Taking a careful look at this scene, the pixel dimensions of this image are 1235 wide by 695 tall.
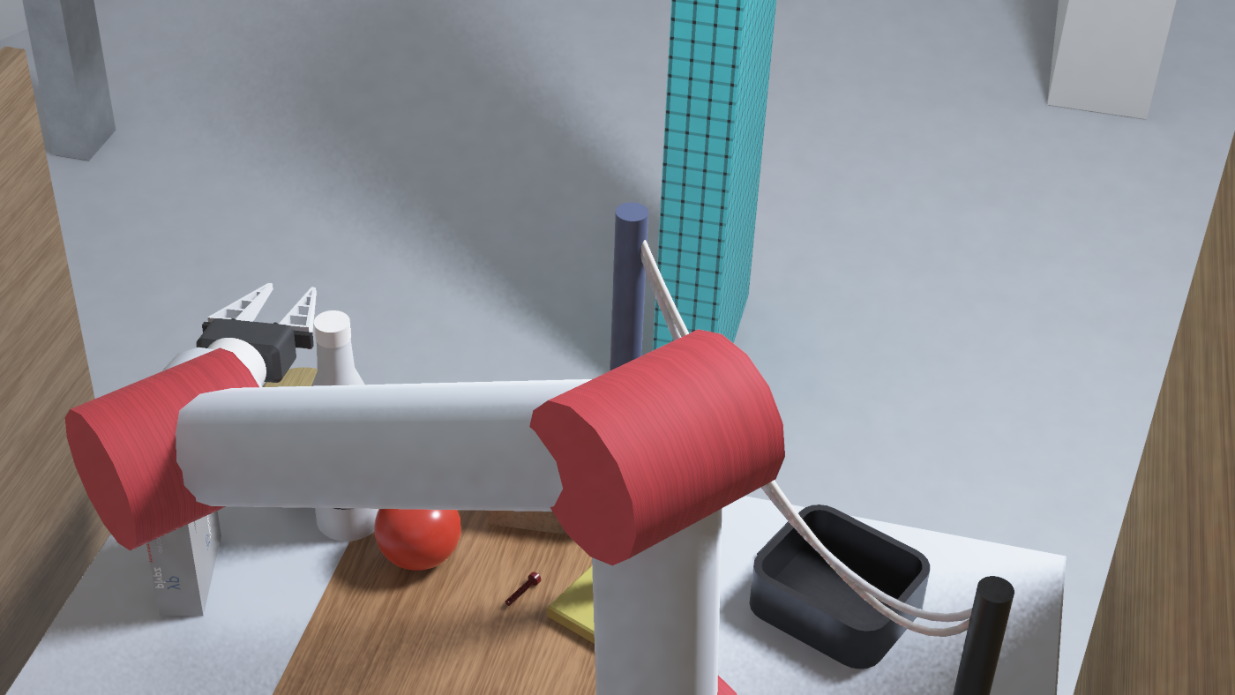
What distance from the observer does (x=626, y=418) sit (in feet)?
3.345

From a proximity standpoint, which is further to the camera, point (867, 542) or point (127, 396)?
point (867, 542)

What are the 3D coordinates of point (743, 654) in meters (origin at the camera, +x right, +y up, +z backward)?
(0.108, -0.264, -1.554)

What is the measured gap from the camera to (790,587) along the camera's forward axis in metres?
1.613

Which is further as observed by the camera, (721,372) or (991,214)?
(991,214)

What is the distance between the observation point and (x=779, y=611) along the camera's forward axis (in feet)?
5.138

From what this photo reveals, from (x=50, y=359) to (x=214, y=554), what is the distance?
28.8 cm

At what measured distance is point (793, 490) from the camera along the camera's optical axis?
292.1 centimetres

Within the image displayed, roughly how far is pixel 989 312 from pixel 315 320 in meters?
2.012

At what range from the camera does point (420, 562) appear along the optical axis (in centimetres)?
158.6

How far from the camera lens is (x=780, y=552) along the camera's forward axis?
160.6cm

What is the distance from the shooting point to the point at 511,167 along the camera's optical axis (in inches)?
142.99

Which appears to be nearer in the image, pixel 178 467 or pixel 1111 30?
pixel 178 467

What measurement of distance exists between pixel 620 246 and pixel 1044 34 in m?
3.009

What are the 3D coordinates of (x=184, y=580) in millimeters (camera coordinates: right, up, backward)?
(-369, -199, -1542)

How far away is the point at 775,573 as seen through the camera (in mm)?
1619

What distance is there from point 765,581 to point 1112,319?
1925 mm
